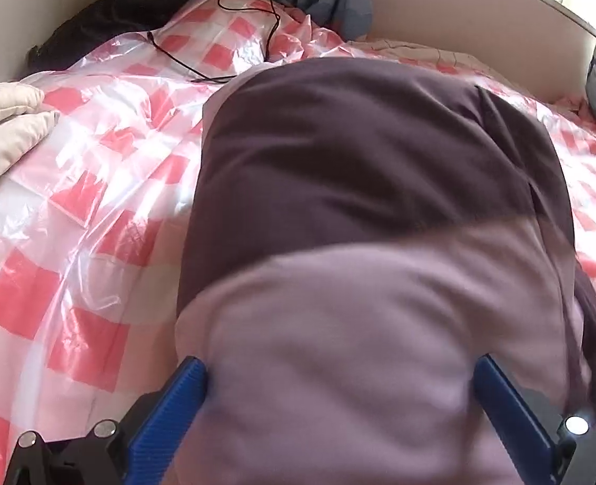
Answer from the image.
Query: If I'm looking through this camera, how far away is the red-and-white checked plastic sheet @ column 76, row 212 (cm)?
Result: around 25.5 cm
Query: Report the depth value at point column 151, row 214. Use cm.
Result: around 32.0 cm
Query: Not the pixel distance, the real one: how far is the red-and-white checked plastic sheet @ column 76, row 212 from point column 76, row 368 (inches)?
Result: around 5.6 in
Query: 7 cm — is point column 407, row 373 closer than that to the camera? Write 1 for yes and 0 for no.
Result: 0
